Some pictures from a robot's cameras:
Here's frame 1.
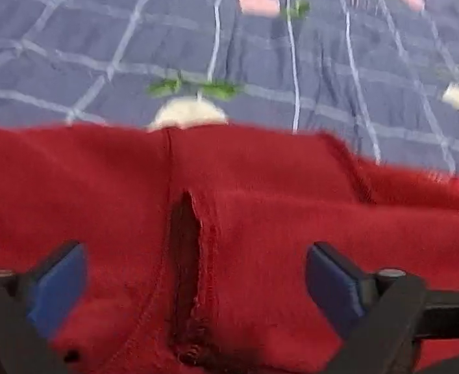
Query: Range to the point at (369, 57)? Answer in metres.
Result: 0.433 metres
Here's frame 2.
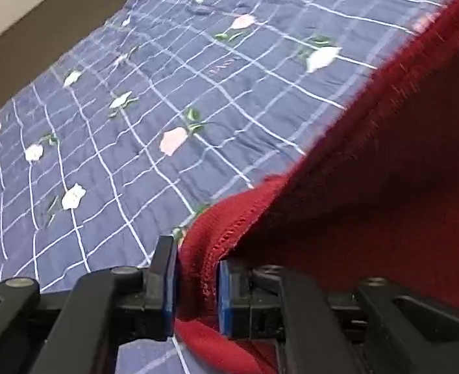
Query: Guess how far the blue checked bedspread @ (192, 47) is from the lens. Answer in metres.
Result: 0.832 metres
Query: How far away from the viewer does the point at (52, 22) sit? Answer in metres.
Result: 1.718 metres
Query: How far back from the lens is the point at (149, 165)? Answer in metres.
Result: 0.618 metres
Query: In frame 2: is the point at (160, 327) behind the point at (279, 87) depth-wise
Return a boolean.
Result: False
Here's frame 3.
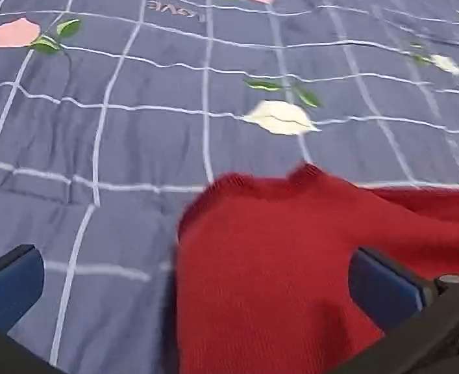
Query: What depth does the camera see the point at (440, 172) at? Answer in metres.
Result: 0.329 metres
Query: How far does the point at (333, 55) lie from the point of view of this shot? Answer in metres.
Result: 0.436 metres
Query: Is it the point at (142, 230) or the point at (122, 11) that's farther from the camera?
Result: The point at (122, 11)
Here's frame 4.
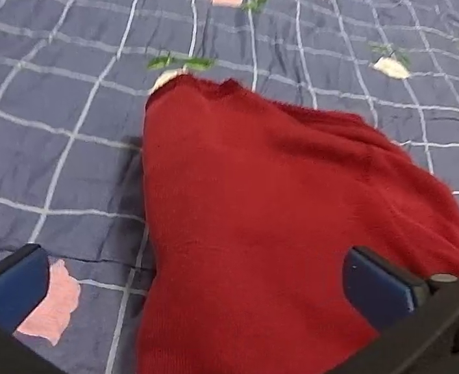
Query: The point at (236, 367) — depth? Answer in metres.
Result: 0.209 metres
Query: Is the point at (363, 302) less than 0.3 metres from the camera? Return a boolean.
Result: True
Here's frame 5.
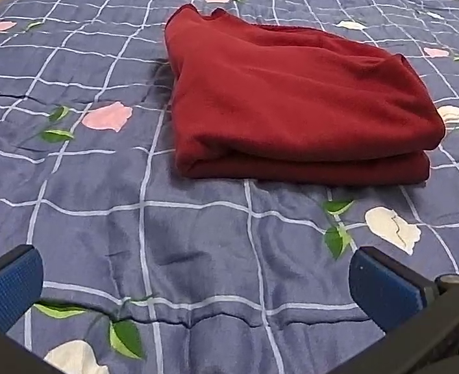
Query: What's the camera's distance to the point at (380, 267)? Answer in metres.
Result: 0.126 metres
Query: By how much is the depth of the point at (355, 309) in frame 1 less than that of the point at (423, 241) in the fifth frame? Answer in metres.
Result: 0.198 metres
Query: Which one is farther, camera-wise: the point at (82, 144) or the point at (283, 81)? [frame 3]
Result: The point at (283, 81)
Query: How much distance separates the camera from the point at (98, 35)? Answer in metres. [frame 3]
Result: 0.378 metres
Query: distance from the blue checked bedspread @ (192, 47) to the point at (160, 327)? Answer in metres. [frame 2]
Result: 0.777 metres
